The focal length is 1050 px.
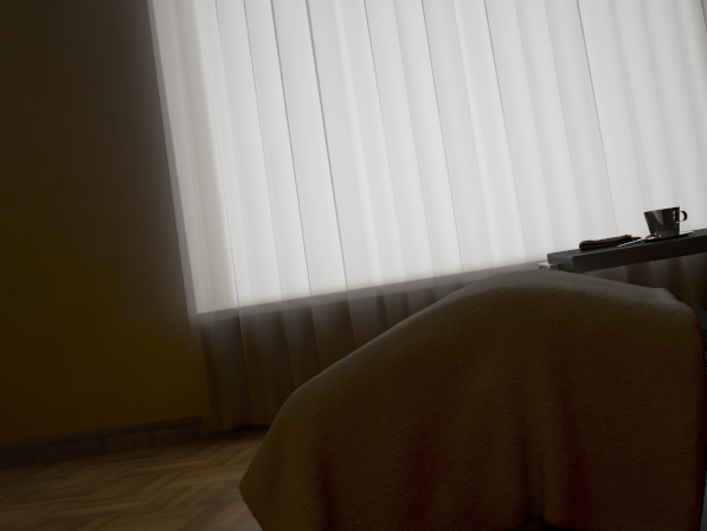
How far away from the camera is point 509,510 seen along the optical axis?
74.1 inches

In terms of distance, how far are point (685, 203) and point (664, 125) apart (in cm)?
28

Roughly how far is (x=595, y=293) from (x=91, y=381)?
2.72 metres

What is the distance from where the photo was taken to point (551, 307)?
6.25 feet

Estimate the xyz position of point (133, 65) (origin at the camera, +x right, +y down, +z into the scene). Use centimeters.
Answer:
(-86, -78, 410)

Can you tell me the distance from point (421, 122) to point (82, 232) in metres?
1.41

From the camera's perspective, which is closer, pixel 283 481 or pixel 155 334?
pixel 283 481

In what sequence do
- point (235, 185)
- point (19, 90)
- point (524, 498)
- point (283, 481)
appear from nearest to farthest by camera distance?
point (524, 498) < point (283, 481) < point (235, 185) < point (19, 90)

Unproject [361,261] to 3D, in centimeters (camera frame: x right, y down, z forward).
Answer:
(3, -2, 384)

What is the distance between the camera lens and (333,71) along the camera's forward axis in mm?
3831

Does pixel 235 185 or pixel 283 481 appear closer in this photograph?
pixel 283 481

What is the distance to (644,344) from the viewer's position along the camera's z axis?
1863mm

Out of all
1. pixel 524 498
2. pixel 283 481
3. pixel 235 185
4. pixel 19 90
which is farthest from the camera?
pixel 19 90

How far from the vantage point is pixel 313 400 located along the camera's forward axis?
2004 millimetres

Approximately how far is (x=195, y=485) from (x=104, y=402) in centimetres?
105

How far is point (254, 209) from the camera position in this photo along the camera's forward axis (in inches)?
155

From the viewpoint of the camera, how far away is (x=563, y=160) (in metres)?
3.71

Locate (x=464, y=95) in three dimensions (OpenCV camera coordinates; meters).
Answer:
(0.40, -0.62, 3.74)

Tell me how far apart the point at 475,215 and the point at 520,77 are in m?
0.53

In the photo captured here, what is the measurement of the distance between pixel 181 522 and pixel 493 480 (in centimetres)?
117

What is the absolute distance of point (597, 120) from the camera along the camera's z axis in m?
3.64

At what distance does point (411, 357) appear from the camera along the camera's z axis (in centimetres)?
195

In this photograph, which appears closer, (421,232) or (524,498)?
(524,498)
